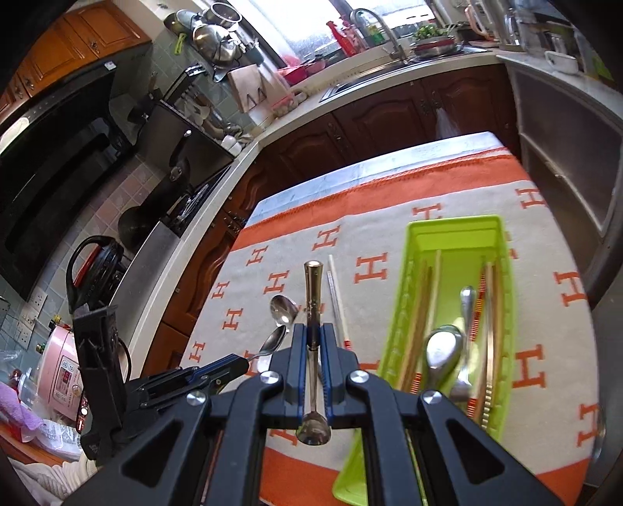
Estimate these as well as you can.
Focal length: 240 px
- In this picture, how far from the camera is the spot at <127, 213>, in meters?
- The spot at <127, 213> sits 0.850 meters from the camera.
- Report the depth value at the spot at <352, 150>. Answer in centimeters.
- Along the camera's viewing axis, the spot at <352, 150> is 89.1 centimeters out.
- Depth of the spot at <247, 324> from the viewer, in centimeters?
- The spot at <247, 324> lies at roughly 39.2 centimeters from the camera.
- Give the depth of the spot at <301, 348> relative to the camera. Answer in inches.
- The z-distance from the camera to the spot at <301, 348> is 3.9 inches.
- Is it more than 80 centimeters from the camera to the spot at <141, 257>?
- No.
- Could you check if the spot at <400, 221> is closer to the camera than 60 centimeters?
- Yes.
